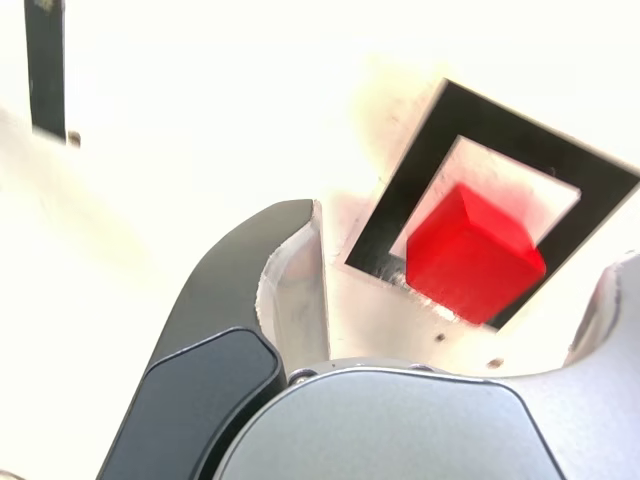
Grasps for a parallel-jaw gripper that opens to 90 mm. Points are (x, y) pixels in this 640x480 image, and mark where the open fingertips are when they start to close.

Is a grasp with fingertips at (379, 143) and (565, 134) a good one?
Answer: No

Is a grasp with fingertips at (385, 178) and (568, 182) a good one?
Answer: No

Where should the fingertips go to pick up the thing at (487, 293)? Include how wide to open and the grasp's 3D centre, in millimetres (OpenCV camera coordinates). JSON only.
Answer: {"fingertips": [[388, 246], [550, 240]], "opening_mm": 74, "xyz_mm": [72, 2, 188]}

